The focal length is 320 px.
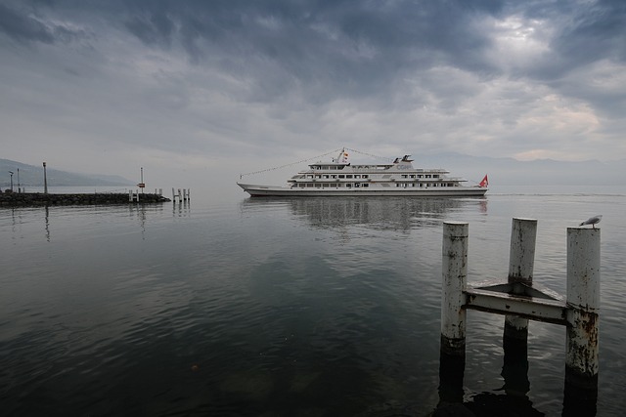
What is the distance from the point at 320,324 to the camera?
8594 mm

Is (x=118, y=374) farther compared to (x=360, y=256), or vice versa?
(x=360, y=256)

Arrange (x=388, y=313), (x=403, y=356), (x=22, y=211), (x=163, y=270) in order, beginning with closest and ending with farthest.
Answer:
(x=403, y=356)
(x=388, y=313)
(x=163, y=270)
(x=22, y=211)

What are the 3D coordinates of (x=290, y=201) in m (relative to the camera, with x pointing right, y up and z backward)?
(-4.60, 1.37, -64.31)

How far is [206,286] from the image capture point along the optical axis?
1190cm

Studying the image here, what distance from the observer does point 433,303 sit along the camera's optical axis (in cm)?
999

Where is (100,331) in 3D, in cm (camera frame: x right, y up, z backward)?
(-539, -312, -814)

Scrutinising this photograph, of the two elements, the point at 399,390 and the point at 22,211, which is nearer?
the point at 399,390

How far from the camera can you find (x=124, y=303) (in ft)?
33.3

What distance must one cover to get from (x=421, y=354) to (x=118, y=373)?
20.4ft

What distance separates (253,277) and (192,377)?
6882 millimetres

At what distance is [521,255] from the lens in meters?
6.98

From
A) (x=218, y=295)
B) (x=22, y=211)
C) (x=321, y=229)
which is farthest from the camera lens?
(x=22, y=211)

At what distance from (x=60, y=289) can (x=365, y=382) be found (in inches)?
450

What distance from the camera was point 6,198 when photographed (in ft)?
169

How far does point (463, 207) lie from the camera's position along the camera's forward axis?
50062mm

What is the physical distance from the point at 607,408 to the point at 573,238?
2865 millimetres

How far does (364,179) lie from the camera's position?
7588 centimetres

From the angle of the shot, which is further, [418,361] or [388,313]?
[388,313]

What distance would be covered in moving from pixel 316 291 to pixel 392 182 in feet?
220

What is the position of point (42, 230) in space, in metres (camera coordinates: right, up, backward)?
(-21.33, -1.77, -25.34)

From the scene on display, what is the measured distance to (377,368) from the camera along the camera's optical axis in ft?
21.4

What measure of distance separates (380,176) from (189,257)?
6421 centimetres
